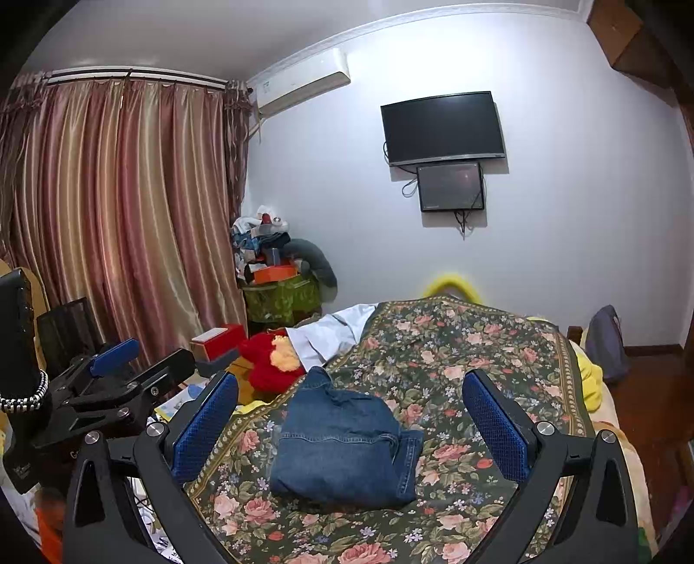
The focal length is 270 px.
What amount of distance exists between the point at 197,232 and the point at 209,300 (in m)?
0.520

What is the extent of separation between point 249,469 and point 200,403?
48.2cm

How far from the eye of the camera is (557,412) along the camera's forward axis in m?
0.378

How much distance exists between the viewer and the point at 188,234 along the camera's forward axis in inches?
66.17

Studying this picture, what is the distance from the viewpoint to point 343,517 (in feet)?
1.047

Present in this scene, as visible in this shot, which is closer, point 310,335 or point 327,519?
point 327,519

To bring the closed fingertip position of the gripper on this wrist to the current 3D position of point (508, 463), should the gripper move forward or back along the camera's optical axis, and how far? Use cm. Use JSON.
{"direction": "back", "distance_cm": 6.3}

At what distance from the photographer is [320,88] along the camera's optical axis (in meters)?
1.612

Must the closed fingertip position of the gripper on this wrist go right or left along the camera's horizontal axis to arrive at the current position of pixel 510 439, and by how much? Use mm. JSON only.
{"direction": "right", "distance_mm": 55}

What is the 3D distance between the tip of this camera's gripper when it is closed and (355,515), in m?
0.372

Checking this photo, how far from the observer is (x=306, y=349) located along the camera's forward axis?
878 millimetres

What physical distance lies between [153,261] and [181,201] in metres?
0.505

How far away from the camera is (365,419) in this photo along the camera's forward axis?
1.529 feet

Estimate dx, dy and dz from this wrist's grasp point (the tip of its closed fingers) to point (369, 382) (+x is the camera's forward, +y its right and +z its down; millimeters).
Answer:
(555, 54, 203)

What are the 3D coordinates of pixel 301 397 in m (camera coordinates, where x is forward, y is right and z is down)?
(0.554, -0.106, 0.232)

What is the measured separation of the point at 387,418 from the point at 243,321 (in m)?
1.707

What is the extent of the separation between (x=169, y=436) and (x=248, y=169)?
2.594 meters

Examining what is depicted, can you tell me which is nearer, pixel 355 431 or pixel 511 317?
pixel 355 431

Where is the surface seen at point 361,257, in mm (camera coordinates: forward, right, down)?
(1921, 87, -252)

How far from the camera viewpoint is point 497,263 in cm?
147.6

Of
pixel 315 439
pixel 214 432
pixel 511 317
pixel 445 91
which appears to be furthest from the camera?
pixel 445 91

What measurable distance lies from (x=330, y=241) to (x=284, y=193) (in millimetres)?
597

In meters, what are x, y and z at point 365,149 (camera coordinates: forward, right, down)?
(1.659, 0.113, -0.991)

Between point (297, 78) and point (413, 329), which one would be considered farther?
point (297, 78)

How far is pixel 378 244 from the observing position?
1830 mm

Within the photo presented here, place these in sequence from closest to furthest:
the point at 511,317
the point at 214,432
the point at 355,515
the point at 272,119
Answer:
the point at 214,432
the point at 355,515
the point at 511,317
the point at 272,119

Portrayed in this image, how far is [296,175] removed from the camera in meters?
1.972
